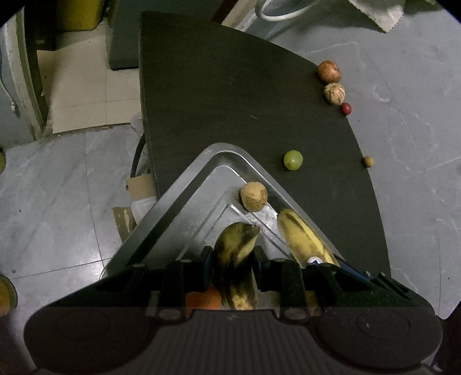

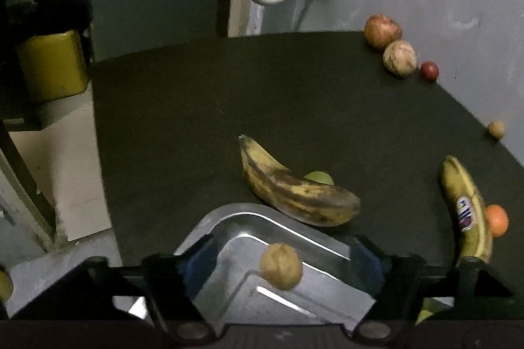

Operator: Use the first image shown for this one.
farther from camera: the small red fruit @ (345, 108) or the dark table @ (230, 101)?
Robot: small red fruit
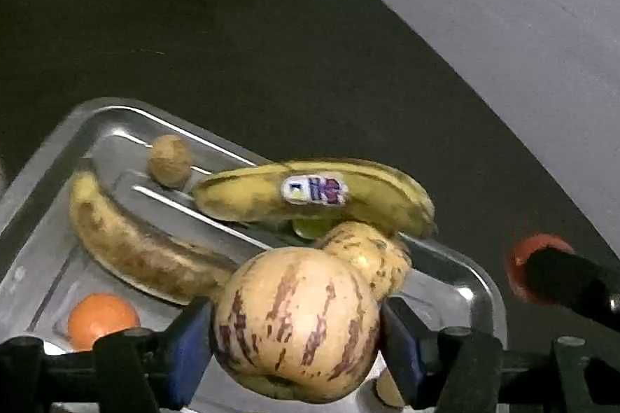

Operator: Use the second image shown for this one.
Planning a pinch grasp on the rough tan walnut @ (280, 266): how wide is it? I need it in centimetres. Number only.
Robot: 2.9
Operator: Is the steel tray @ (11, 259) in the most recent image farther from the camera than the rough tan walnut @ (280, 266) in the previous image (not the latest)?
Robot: yep
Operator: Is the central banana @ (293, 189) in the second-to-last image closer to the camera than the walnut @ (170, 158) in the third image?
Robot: yep
